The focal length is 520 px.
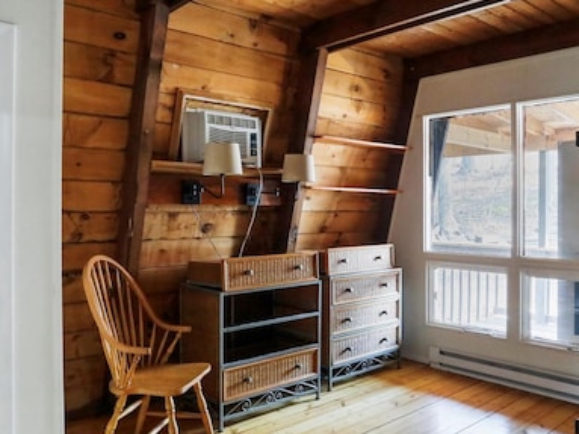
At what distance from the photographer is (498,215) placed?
392 cm

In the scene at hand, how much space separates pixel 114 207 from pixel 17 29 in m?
1.21

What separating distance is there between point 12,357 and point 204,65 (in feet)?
6.28

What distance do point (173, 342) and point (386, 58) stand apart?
2737 mm

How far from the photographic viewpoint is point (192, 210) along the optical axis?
137 inches

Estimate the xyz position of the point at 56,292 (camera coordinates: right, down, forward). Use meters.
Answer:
(-0.98, 0.32, 2.28)

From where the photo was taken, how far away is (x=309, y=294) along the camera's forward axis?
3.75 metres

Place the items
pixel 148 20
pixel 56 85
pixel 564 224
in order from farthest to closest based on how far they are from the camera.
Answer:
pixel 564 224
pixel 148 20
pixel 56 85

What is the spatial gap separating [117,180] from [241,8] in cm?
130

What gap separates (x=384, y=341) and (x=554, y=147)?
192 cm

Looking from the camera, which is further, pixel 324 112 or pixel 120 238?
pixel 324 112

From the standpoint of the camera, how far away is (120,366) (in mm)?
2690

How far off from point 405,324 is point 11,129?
11.2ft

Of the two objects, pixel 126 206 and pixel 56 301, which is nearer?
pixel 56 301

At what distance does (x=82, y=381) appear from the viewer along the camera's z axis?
3262 millimetres

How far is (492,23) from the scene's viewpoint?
11.5 ft

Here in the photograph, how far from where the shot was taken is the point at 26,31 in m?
2.18

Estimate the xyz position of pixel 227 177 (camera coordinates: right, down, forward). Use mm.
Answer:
(-406, -262, 3508)

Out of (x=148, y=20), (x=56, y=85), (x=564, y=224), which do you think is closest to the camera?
(x=56, y=85)

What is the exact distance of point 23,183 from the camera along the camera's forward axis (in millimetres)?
2190

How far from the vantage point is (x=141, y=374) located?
9.25 ft

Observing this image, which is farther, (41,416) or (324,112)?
(324,112)

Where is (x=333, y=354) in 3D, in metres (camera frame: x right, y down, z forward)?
(0.32, 0.99, 3.74)
